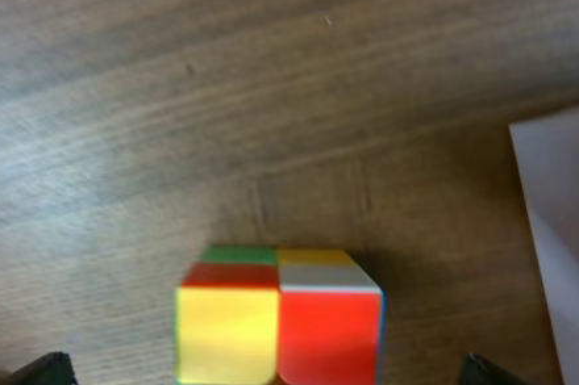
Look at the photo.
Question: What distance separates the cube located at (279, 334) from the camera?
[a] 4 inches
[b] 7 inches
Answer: [a] 4 inches

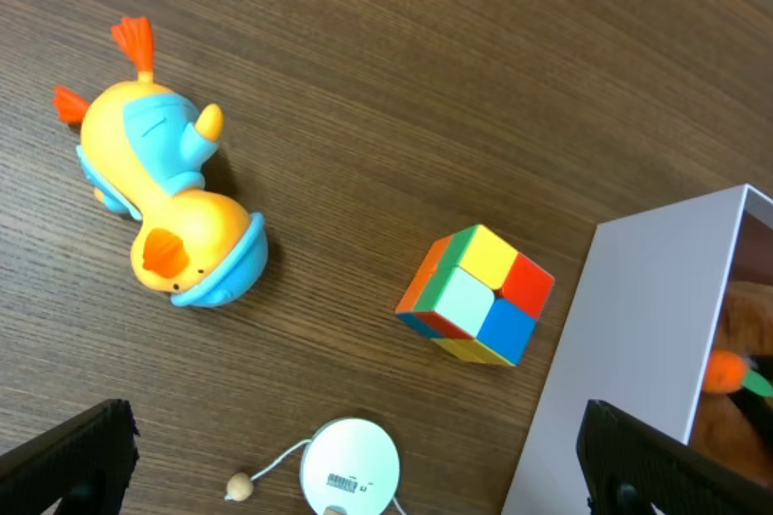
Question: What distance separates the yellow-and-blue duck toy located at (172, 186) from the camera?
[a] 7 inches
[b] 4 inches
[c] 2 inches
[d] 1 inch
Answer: [a] 7 inches

